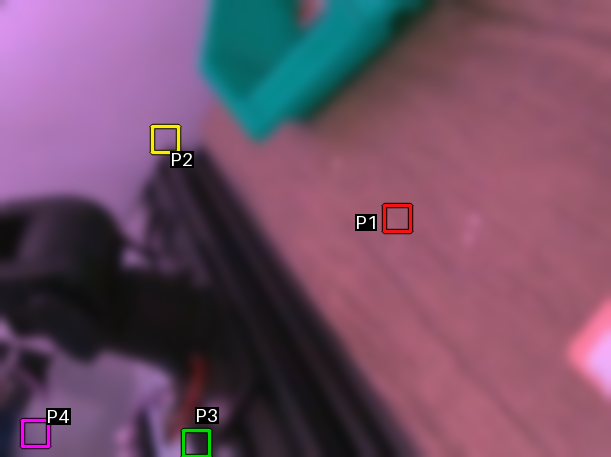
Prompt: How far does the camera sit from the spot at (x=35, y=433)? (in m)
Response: 0.759 metres

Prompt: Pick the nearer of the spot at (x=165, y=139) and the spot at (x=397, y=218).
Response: the spot at (x=397, y=218)

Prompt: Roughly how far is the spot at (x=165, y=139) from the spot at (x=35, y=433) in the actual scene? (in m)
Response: 0.347 metres

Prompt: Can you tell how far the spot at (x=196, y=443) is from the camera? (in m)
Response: 0.441 metres

